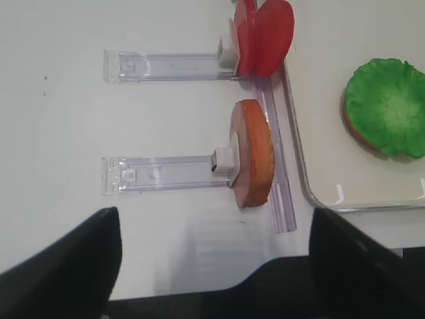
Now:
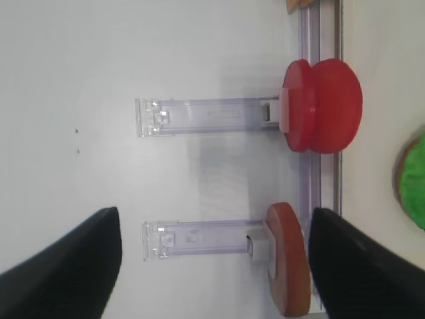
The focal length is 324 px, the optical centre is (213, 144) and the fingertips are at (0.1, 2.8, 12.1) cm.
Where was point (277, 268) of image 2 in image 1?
[241, 161]
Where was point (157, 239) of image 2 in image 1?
[117, 174]
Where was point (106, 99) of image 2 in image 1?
[77, 51]
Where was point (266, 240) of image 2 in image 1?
[230, 147]
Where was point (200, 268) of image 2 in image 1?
[164, 205]
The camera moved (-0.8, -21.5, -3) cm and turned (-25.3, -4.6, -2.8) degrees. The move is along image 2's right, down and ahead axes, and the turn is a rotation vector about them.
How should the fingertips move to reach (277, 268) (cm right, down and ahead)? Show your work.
In image 1: (241, 161)
Lens distortion: small
Without the rotation = (241, 161) rotated by (25.3, 4.6, 2.8) degrees = (274, 13)
Disparity in y = 13 − 268 = -255 px
Pixels from centre = 13 − 144 = -131 px
Depth = (focal length × move down − pixels from centre × move ahead) ÷ disparity = (324 × (-21.5) − (-131) × (-3)) ÷ (-255) = (-6966 − 393) ÷ (-255) = -7359 ÷ (-255) = 28.9 cm
Right of the camera ≈ 5.7 cm
Down from the camera ≈ 10.9 cm
From the fingertips = (right, down, depth) − fingertips = (5.7, 10.9, 28.9) − (0.1, 2.8, 12.1) = (5.6, 8.1, 16.8) cm
Is that point where the fingertips would close? no
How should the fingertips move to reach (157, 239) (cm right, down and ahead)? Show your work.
In image 1: (117, 174)
Lens distortion: small
Without the rotation = (117, 174) rotated by (25.3, 4.6, 2.8) degrees = (142, 22)
Disparity in y = 22 − 239 = -217 px
Pixels from centre = 22 − 144 = -122 px
Depth = (focal length × move down − pixels from centre × move ahead) ÷ disparity = (324 × (-21.5) − (-122) × (-3)) ÷ (-217) = (-6966 − 366) ÷ (-217) = -7332 ÷ (-217) = 33.8 cm
Right of the camera = (x − centre x) × depth ÷ focal length = (157 − 213) × 33.8 ÷ 324 = -5.8 cm
Down from the camera = (y − centre y) × depth ÷ focal length = (239 − 144) × 33.8 ÷ 324 = 9.9 cm
From the fingertips = (right, down, depth) − fingertips = (-5.8, 9.9, 33.8) − (0.1, 2.8, 12.1) = (-5.9, 7.1, 21.7) cm
Is that point where the fingertips would close? no
